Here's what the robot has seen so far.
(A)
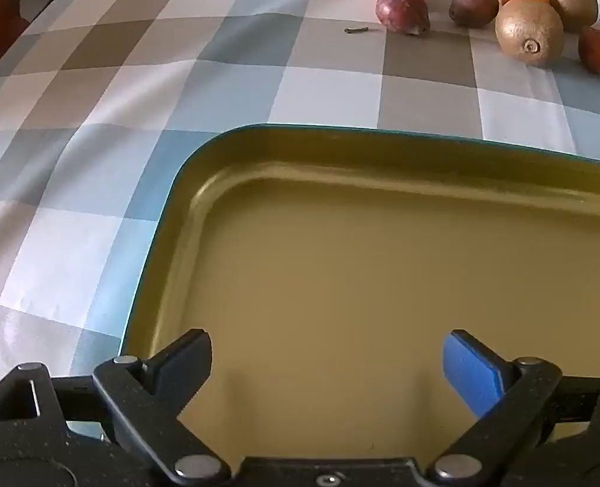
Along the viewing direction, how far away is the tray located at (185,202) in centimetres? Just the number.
20.5

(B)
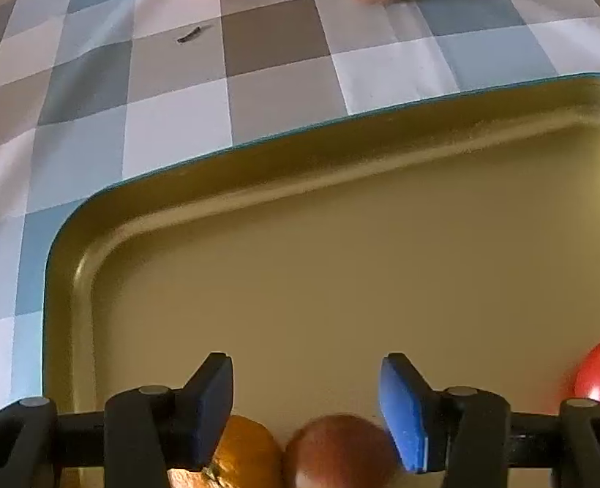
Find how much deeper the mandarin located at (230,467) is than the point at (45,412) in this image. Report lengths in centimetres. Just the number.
8.8

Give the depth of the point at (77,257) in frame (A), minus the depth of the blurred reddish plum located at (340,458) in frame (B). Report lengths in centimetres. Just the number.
3.6

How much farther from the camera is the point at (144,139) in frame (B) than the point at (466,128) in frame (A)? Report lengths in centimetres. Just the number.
5.8

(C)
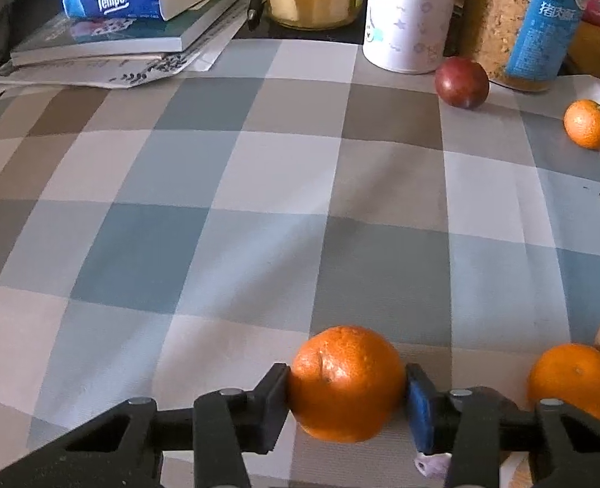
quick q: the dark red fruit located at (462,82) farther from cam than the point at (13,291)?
Yes

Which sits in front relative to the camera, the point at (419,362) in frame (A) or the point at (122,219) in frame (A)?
point at (419,362) in frame (A)

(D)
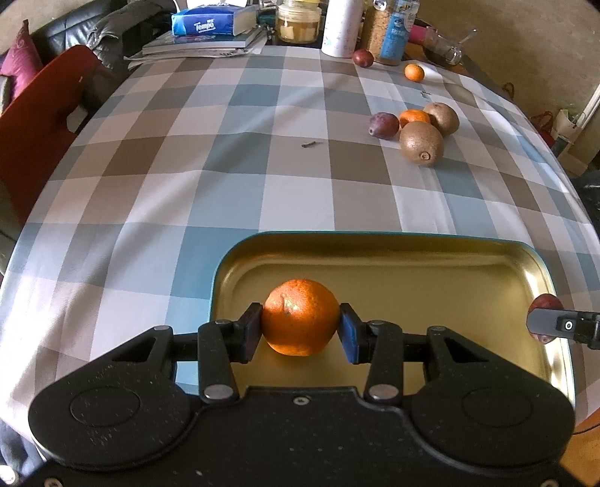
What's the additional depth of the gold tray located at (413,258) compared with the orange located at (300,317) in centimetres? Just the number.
9.4

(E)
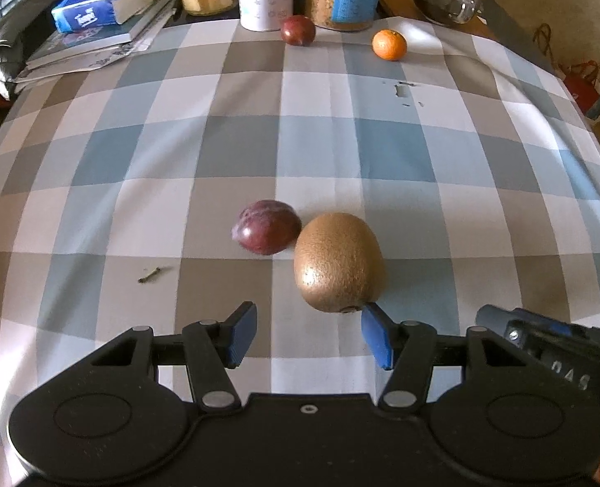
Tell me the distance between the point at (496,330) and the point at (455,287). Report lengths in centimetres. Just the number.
5.5

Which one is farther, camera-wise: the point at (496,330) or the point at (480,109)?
point at (480,109)

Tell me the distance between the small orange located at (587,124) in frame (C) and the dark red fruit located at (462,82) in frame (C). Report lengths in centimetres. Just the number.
9.6

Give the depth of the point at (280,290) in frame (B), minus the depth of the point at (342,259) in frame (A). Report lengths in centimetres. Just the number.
3.9

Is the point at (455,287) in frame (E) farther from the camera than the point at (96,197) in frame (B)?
No

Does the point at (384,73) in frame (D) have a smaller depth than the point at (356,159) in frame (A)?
No

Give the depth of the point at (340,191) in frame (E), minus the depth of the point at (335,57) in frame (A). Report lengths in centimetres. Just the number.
-5.9

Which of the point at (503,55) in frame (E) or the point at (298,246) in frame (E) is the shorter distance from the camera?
point at (298,246) in frame (E)

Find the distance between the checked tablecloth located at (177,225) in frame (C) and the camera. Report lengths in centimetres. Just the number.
21.9

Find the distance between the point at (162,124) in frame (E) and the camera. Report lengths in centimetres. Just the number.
24.6

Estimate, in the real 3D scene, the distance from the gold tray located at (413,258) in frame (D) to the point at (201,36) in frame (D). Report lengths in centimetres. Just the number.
59.0

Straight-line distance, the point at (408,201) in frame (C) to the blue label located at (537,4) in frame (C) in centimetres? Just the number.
17.6

